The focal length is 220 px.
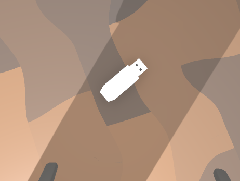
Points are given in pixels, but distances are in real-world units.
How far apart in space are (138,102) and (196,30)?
0.291ft

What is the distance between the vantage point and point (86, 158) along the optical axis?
19.5 centimetres

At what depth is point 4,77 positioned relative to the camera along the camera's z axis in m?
0.198

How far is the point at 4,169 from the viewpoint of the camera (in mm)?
191

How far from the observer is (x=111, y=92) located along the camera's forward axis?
0.634 feet

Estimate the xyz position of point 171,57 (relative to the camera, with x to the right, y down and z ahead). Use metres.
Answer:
(0.048, -0.031, 0.207)

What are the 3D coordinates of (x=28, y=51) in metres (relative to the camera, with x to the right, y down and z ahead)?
(-0.083, -0.035, 0.201)

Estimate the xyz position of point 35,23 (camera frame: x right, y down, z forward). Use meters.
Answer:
(-0.077, -0.061, 0.203)

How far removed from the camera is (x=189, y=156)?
0.656ft

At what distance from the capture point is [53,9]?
0.673 feet

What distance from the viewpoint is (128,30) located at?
8.16 inches

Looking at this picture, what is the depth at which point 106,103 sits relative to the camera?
200 millimetres

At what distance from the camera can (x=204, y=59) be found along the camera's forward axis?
0.208m
